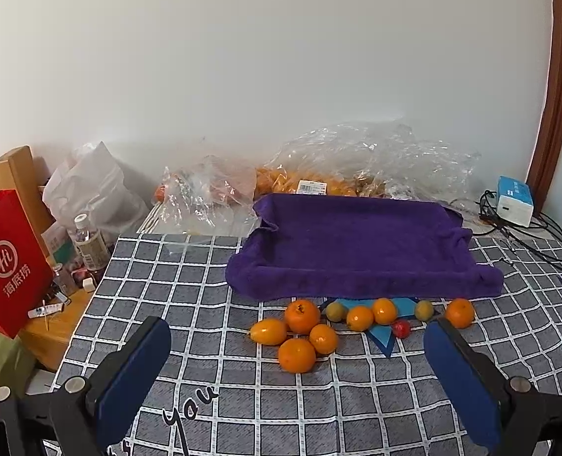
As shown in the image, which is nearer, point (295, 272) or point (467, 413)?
point (467, 413)

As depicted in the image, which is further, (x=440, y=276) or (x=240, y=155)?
(x=240, y=155)

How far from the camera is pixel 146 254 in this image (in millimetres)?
453

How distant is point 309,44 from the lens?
54.3 centimetres

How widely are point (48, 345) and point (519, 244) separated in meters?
1.04

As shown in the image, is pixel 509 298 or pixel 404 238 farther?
pixel 404 238

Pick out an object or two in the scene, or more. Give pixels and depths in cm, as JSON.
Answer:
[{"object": "fruits", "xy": [354, 325], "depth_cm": 33.9}, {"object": "purple towel tray", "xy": [352, 246], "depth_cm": 48.0}]

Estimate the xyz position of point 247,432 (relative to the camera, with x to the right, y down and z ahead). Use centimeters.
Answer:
(-3.5, 19.7, 24.6)

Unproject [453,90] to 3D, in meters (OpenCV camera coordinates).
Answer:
(0.388, -0.316, 0.562)

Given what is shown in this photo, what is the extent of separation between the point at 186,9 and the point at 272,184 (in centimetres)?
43.8

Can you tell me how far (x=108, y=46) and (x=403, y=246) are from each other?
0.77 metres

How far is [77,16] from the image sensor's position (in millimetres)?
486

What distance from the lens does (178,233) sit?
49.0 cm

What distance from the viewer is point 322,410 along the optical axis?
260 millimetres

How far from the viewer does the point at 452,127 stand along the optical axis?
1.995ft

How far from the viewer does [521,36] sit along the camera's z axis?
45.1cm

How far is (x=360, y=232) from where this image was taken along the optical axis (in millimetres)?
512

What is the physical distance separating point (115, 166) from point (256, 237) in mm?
393
